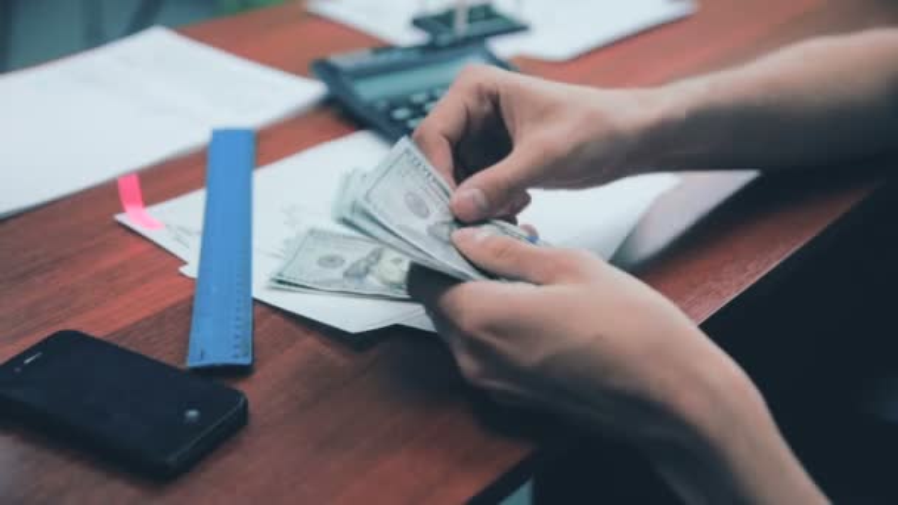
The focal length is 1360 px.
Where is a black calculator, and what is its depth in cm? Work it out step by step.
Location: (398, 81)
Edge pixels: (331, 93), (507, 62)
Apparent size = sqrt((507 - 331)^2 + (93 - 62)^2) = 179 px
Physical size ≈ 12.4 cm
Depth = focal length * physical size / apparent size = 1360 * 12.4 / 179 = 94.2 cm
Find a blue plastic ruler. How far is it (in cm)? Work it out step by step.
Location: (223, 257)
Edge pixels: (217, 363), (232, 130)
Apparent size = sqrt((232 - 217)^2 + (363 - 130)^2) = 233 px
Physical size ≈ 12.9 cm
Depth = focal length * physical size / apparent size = 1360 * 12.9 / 233 = 75.3 cm
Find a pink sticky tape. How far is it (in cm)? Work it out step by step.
Location: (135, 201)
Edge pixels: (121, 176), (151, 229)
Apparent size = sqrt((151 - 121)^2 + (229 - 176)^2) = 61 px
Physical size ≈ 3.7 cm
Depth = focal length * physical size / apparent size = 1360 * 3.7 / 61 = 82.5 cm
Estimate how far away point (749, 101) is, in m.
0.844
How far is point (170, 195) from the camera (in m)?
0.821
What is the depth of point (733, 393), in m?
0.641
